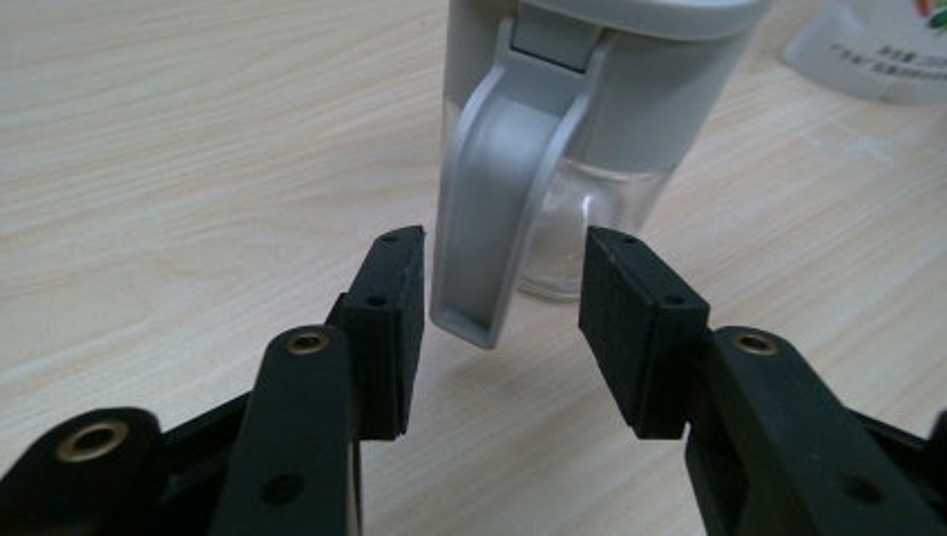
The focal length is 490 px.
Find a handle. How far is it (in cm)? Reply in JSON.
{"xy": [528, 103], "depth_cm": 11.2}
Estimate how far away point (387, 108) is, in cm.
23.8
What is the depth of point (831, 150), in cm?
24.7
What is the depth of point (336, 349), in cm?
7.2
